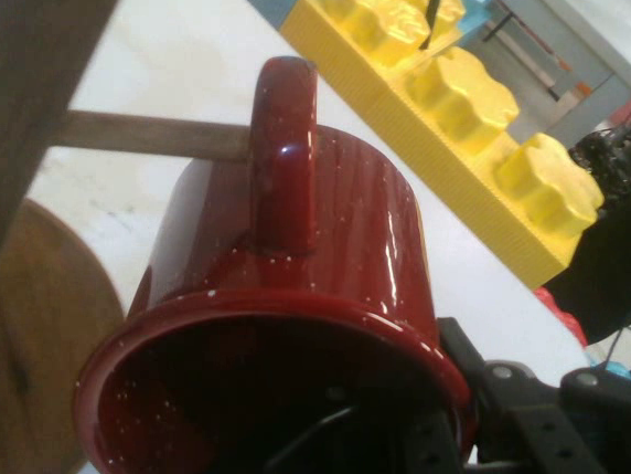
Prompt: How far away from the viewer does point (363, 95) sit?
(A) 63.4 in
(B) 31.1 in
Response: (B)

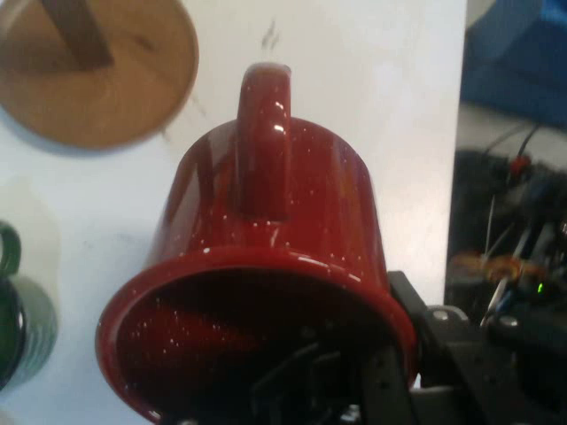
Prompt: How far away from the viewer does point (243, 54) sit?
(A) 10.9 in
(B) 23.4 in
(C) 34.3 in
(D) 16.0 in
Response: (D)

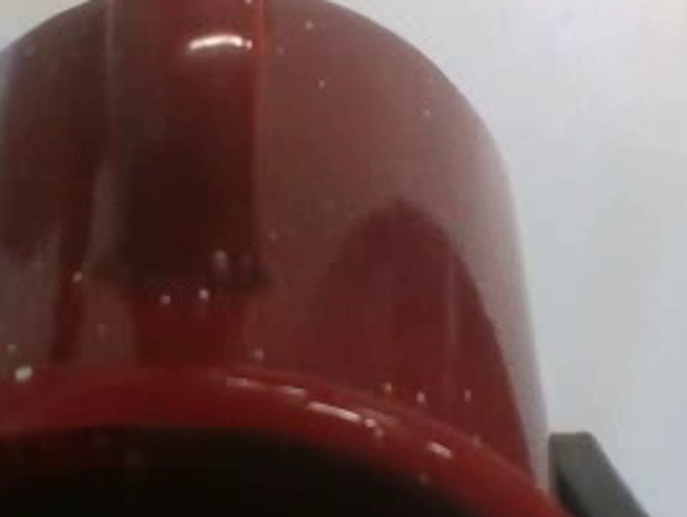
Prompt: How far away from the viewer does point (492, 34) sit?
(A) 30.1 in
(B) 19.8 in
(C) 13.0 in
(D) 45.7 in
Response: (C)

